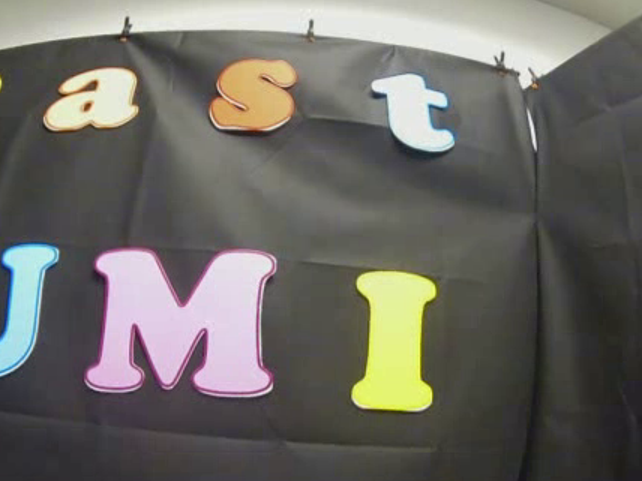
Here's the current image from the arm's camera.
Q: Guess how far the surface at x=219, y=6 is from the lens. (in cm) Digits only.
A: 134.0
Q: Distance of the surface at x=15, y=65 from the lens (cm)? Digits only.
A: 114.5
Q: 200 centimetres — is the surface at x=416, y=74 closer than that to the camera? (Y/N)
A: Y
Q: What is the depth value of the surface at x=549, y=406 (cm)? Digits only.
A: 85.5
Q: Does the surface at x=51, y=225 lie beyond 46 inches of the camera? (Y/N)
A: N
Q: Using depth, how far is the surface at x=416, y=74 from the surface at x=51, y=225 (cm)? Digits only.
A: 96.2
